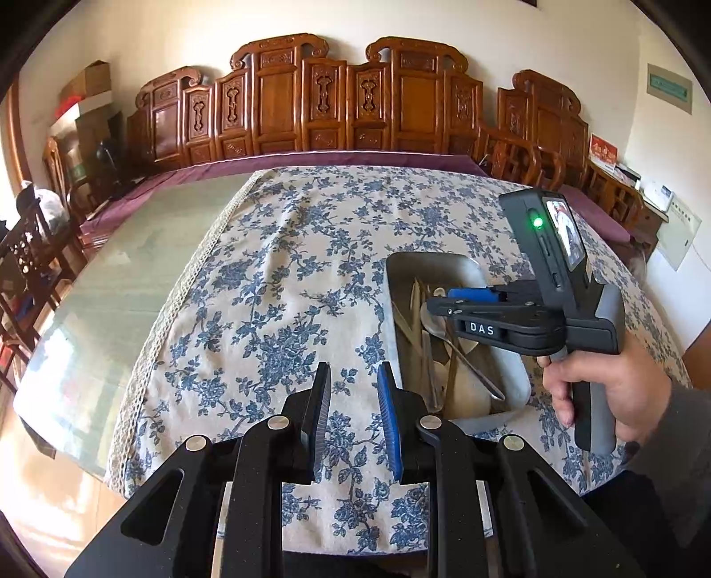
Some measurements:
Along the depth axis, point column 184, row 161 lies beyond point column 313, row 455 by 112.4 centimeters.
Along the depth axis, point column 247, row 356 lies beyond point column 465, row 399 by 4.1 centimeters.
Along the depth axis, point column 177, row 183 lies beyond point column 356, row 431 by 77.3 centimeters.
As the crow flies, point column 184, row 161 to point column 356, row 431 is 166.6 centimeters.
